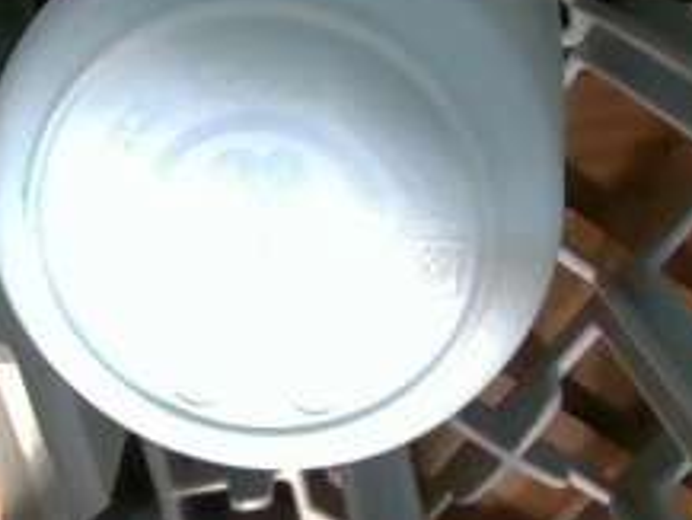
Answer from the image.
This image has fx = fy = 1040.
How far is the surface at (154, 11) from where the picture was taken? 0.090 metres
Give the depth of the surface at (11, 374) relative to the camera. 0.145 metres
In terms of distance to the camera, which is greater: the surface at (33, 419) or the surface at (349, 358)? the surface at (33, 419)
